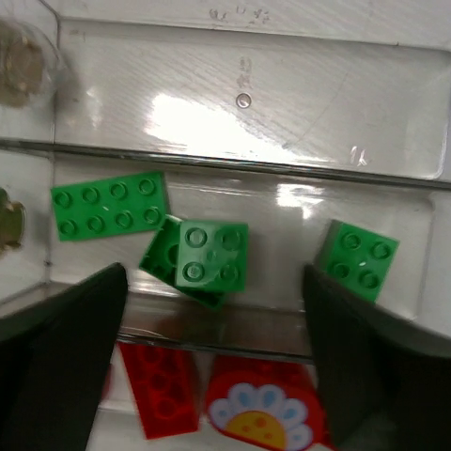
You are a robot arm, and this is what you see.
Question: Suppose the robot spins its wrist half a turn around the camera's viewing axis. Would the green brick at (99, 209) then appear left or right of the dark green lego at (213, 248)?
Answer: right

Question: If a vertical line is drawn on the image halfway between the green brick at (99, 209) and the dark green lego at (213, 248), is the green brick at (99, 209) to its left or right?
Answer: left

